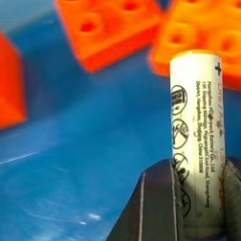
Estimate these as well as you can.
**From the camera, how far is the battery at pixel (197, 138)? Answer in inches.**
3.7 in.

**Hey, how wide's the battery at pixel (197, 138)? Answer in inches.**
0.5 in.

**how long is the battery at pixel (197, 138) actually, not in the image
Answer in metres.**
0.046 m.

